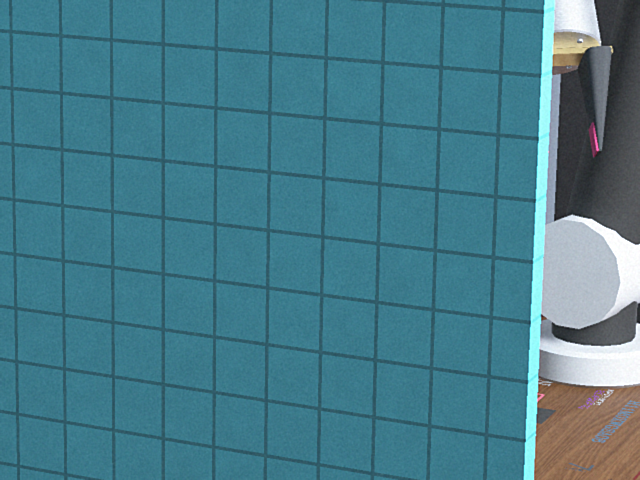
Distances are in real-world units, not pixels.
Measure how far the spot at (87, 52) and the spot at (575, 249) are from each other. No need to be exact. -> It's about 0.7 m.
I need to know: is the spot at (575, 249) over 4 m from the camera? (Y/N) -> N.
Checking: how far is the spot at (580, 354) from my camera right now? No need to be exact. -> Its depth is about 2.0 m.
